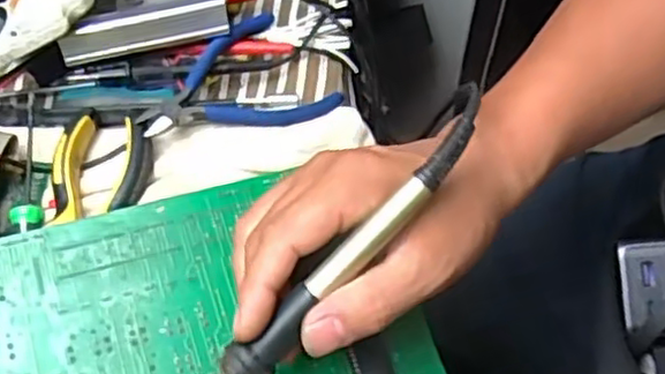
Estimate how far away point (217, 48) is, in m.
0.435
